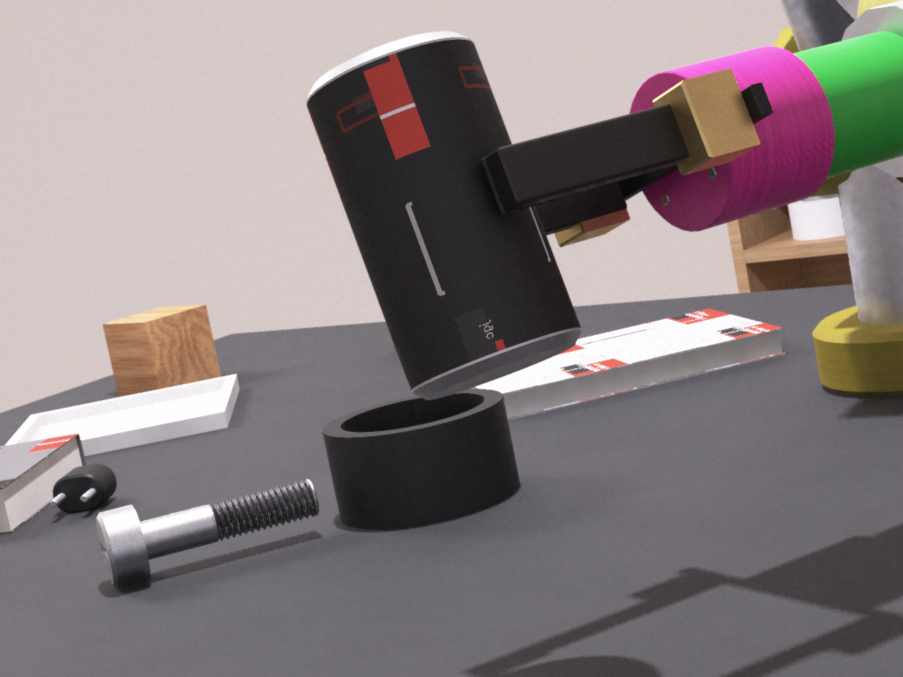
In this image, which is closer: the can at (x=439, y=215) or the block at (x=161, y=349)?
The can
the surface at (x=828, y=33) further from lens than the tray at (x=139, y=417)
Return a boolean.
False
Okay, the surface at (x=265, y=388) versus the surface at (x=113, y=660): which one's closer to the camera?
The surface at (x=113, y=660)
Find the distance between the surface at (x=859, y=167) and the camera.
0.831 meters
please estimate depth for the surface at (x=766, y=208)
0.803 meters
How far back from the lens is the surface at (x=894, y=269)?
1.086 meters
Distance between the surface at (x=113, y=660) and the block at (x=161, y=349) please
0.724 meters
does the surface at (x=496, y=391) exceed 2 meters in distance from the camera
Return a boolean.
False
